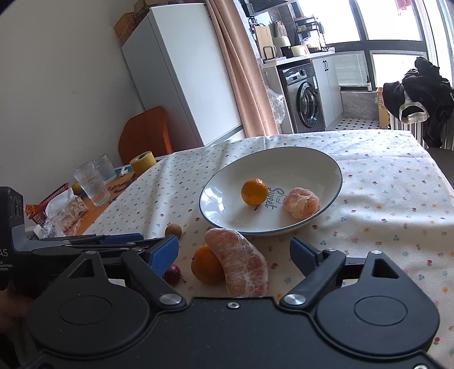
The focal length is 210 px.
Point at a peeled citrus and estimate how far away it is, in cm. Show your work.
Position in the image: (301, 203)
Edge pixels: (291, 214), (312, 191)
Apparent span = sqrt((312 - 291)^2 + (214 - 191)^2) = 31 px
Real span: about 3.7 cm
Depth = focal length * real span / apparent span = 210 * 3.7 / 31 = 25.1 cm
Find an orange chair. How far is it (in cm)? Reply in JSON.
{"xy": [144, 133], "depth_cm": 121.6}
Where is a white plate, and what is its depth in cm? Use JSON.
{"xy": [224, 207], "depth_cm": 31.7}
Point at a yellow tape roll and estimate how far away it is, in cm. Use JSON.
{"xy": [143, 162], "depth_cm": 60.5}
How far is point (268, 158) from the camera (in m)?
0.370
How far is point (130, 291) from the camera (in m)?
0.056
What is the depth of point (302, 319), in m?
0.047
